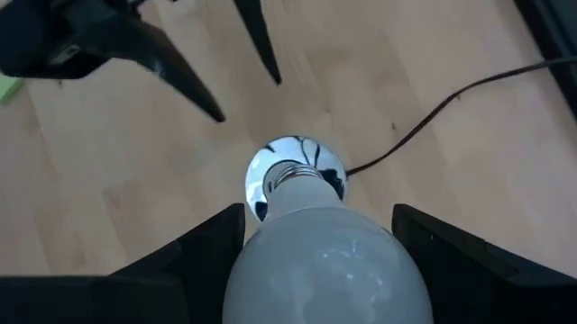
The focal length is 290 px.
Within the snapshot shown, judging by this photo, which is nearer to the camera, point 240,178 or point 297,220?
point 297,220

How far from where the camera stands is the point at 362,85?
0.30m

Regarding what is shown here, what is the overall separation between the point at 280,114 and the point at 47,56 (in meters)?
0.20

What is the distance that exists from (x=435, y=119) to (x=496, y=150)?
0.07 meters

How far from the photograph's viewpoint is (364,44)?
303mm

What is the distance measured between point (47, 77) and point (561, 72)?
413mm

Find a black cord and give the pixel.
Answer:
[427,120]

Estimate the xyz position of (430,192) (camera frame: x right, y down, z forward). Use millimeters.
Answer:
(137, 29, 285)

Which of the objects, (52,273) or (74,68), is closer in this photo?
(74,68)

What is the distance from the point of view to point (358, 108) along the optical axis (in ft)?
0.98

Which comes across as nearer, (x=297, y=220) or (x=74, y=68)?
(x=297, y=220)

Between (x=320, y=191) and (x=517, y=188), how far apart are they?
0.27m

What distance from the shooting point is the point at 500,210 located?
10.94 inches

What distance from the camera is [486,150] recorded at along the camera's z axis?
28.4 centimetres

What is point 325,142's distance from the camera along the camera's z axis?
0.979 feet

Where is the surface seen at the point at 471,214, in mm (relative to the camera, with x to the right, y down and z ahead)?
(174, 50, 280)

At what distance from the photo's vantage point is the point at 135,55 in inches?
6.05

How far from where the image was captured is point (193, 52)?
1.044 ft
